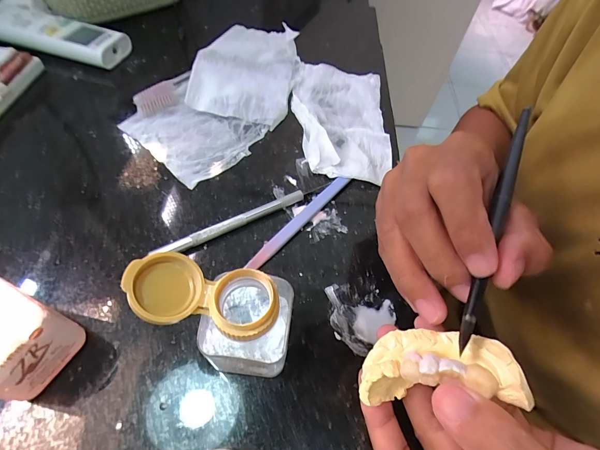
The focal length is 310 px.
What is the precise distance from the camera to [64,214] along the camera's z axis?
223mm

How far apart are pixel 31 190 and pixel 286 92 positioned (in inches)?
8.89

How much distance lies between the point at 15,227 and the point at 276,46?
291 millimetres

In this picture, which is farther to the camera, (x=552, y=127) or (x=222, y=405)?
(x=552, y=127)

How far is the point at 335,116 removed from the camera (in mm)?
304

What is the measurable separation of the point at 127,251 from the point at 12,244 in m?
0.07

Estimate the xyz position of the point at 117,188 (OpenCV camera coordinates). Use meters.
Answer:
(-0.140, -0.028, 0.242)

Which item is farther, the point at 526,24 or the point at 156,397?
the point at 526,24

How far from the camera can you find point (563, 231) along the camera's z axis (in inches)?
8.84

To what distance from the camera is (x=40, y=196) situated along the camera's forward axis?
0.760 feet

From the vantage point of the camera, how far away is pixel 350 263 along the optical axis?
220mm

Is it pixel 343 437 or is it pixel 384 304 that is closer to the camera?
pixel 343 437

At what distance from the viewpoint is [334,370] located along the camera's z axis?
18.2cm

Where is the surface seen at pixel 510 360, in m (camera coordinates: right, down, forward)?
(0.083, 0.054, 0.124)

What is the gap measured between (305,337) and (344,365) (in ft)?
0.09

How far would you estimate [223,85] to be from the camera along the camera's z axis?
29.5 cm

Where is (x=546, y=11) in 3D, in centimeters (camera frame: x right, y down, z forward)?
(156.0, -134.9, 198.5)

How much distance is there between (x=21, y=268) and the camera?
7.88 inches

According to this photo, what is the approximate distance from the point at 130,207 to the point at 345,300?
0.17 meters

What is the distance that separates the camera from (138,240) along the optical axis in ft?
0.71

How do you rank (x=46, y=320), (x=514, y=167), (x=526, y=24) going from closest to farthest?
(x=46, y=320), (x=514, y=167), (x=526, y=24)

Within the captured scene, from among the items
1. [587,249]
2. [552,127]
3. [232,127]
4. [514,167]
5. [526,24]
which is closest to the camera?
[514,167]

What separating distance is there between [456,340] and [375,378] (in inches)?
1.56
